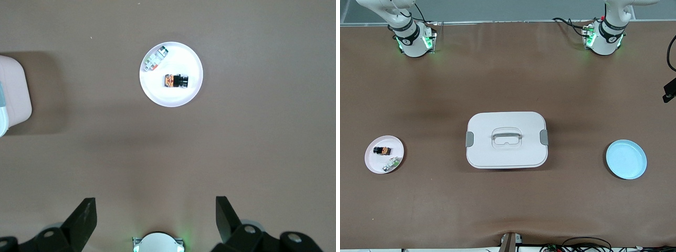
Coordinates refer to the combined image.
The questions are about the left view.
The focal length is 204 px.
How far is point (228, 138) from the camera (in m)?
0.646
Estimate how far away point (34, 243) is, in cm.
9.9
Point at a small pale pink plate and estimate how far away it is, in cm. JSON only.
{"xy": [157, 94], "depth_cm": 61.8}
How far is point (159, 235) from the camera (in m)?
0.731
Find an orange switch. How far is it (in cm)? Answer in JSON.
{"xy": [176, 81], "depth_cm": 58.2}
